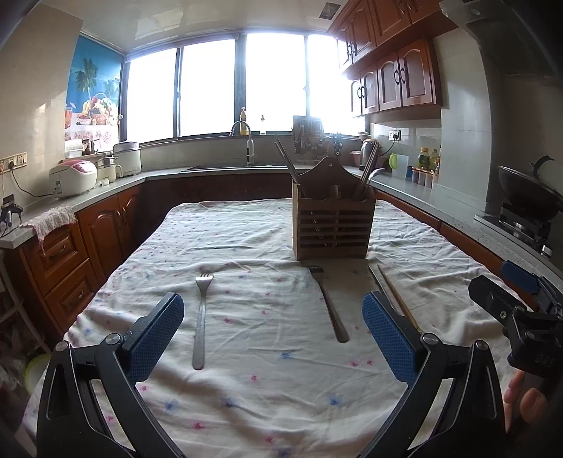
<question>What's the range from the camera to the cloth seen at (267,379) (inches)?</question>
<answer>~6.8 inches</answer>
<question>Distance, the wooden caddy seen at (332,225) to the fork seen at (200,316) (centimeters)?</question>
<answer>~25.7 centimeters</answer>
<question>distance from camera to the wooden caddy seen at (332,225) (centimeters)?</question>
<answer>~36.7 centimeters</answer>
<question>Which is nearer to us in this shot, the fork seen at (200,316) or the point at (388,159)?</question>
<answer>the fork seen at (200,316)</answer>
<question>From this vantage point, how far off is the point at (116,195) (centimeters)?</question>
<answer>~102.4 centimeters</answer>
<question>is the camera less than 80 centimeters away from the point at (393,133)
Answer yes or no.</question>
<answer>no</answer>
